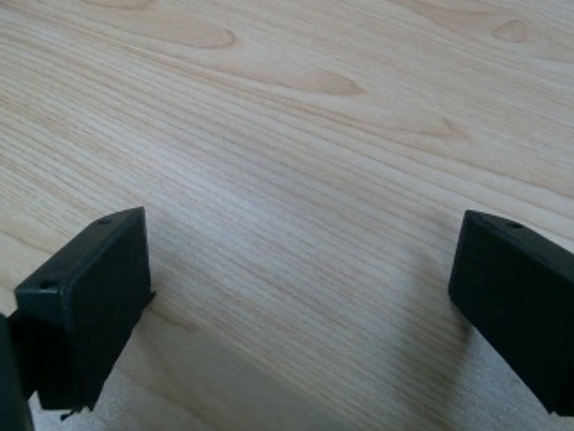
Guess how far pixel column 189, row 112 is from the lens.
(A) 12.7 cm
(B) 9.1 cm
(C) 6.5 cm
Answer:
A
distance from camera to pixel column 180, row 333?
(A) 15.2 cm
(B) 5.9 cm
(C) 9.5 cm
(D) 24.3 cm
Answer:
C
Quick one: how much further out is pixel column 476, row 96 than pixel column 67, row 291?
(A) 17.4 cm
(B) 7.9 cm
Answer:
B
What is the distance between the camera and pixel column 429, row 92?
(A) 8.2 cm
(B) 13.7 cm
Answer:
B
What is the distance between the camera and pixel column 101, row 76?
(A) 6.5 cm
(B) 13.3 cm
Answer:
B
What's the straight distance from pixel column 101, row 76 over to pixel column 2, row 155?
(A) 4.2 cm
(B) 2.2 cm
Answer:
A
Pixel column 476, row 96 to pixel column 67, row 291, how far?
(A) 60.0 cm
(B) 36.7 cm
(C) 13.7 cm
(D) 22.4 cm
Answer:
C
